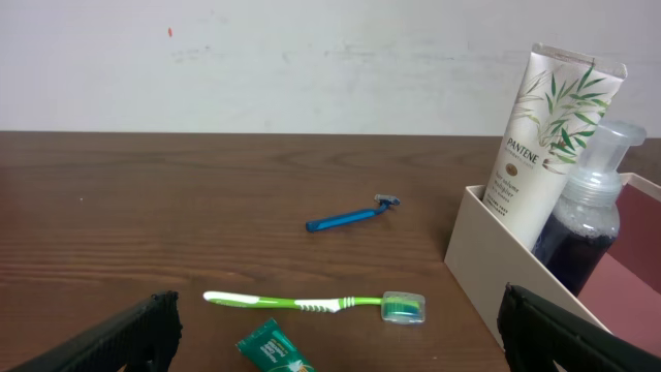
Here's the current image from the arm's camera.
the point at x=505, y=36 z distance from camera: 54.3 cm.
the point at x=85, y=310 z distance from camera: 28.3 cm.
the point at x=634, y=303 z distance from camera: 31.0 cm.
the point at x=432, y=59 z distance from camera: 55.7 cm.
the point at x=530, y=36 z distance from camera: 54.6 cm.
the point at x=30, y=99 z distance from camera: 55.4 cm.
